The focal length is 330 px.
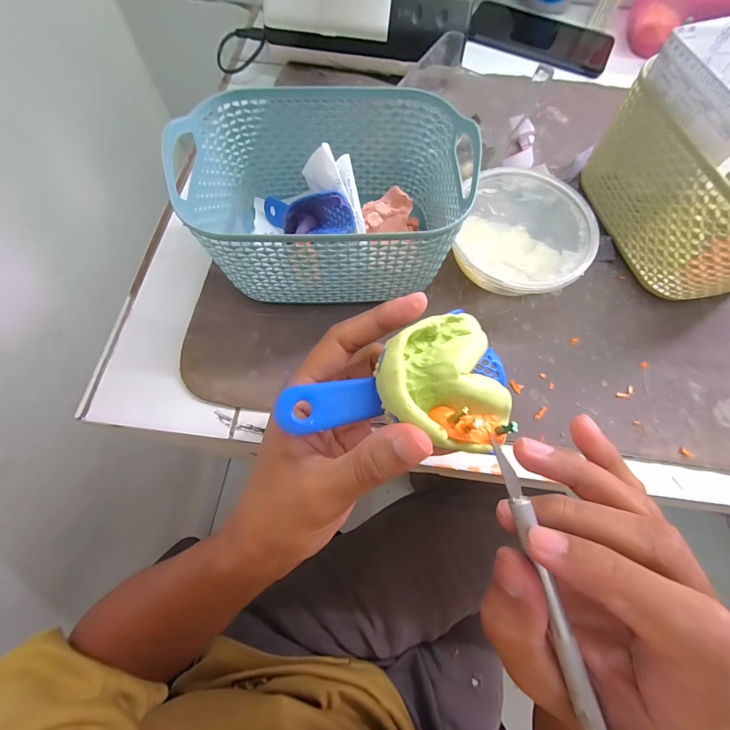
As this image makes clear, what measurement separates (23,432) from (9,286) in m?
0.16

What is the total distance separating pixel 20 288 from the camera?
345 millimetres

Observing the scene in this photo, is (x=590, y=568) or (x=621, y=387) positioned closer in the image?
(x=590, y=568)

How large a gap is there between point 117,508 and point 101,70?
0.59 metres

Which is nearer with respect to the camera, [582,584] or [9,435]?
[582,584]

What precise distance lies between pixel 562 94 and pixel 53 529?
78.2 centimetres

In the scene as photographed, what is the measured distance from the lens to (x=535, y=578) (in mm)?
116

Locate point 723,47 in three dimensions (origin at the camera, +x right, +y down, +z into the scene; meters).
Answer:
(0.214, -0.189, 0.194)

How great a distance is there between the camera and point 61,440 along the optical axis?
1.333 ft

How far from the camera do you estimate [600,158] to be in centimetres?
26.4

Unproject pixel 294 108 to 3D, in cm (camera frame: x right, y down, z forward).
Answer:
(-4.7, -17.0, 21.6)

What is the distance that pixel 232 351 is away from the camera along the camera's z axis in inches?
9.11

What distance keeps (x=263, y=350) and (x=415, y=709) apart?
41.7 cm

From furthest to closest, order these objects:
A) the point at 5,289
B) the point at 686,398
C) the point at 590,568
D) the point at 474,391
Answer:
the point at 5,289
the point at 686,398
the point at 474,391
the point at 590,568

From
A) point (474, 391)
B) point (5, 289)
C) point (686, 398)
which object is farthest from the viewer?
point (5, 289)

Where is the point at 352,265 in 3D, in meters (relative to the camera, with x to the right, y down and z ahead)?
(-0.007, -0.059, 0.194)

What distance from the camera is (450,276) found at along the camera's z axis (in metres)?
0.26

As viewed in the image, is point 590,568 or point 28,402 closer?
point 590,568

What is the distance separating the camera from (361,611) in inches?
14.30

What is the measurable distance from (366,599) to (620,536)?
13.46 inches

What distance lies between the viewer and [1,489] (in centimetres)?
34.4

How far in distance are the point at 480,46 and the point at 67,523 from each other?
2.524 ft

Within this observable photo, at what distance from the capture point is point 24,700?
185 mm
